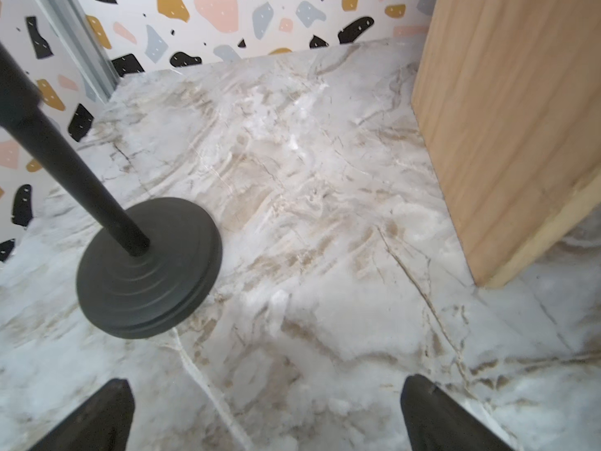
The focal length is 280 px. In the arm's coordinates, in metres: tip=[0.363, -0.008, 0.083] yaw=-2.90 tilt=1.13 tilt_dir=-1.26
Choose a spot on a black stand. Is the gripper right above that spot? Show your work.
Black stand: pixel (150, 269)
Going straight down, the gripper lands at: (287, 418)
Error right in the image ≈ -0.095 m
Error up in the image ≈ 0.086 m
Image right, in the arm's axes = (cos(yaw), sin(yaw)) = (cos(-2.90), sin(-2.90)) = (-0.971, -0.239)
Image up, in the arm's axes = (-sin(yaw), cos(yaw)) = (0.239, -0.971)
Move = error right · image right + error up · image up = -0.095 · (-0.971, -0.239) + 0.086 · (0.239, -0.971) = (0.113, -0.061) m
New position = tip + move = (0.363, -0.008) + (0.113, -0.061) = (0.476, -0.069) m
Distance to move = √(0.113² + (-0.061)²) = 0.128 m
Lined up (within 0.02 m)? 0.128 ≥ 0.02, so no
